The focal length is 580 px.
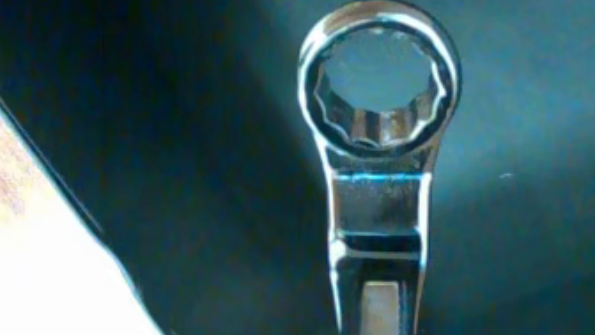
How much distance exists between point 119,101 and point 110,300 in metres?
0.132

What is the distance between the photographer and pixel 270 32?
0.732 ft

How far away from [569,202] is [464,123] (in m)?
0.053

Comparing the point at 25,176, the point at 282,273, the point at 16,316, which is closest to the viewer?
the point at 282,273

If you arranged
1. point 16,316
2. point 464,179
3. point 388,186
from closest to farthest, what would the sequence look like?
point 388,186 → point 464,179 → point 16,316

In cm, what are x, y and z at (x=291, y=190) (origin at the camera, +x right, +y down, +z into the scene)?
(-0.2, 1.0, 24.8)

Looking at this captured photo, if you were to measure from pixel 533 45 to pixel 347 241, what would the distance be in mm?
150

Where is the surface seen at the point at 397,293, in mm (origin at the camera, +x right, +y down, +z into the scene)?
(14, 18, 80)

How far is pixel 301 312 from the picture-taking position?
0.848 ft

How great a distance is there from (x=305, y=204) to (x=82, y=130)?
95mm

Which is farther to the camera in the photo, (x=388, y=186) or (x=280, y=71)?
(x=280, y=71)

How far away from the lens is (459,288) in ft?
0.800

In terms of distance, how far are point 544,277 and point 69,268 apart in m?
0.227

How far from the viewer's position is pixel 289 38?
0.222 meters

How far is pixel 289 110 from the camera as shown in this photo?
0.234 meters

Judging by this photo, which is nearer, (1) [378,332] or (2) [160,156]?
(1) [378,332]

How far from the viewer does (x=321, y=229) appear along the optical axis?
250mm

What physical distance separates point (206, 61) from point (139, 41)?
0.087 feet

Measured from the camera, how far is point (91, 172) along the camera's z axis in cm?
18.8

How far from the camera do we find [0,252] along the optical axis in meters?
0.312

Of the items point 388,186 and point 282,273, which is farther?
point 282,273

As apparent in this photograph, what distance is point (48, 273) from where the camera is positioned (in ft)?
1.015

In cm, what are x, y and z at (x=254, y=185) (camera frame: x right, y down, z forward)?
(-1.7, 0.7, 25.1)
